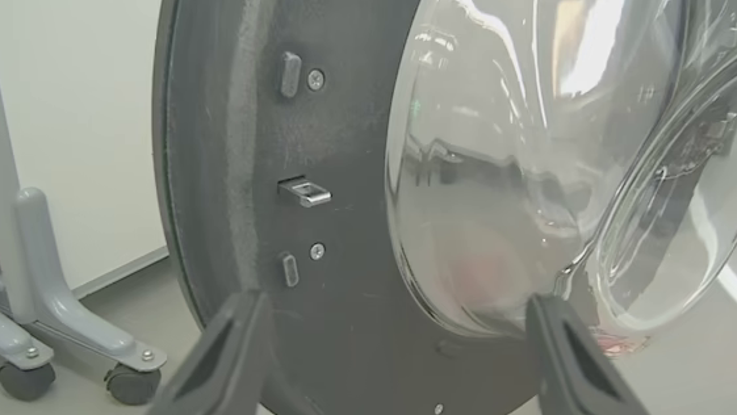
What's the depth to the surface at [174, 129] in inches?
9.1
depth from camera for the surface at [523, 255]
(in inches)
11.3
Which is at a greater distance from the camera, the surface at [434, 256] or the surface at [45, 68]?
surface at [45, 68]
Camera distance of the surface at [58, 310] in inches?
32.5
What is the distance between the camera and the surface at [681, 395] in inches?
24.2
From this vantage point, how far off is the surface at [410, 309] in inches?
12.6
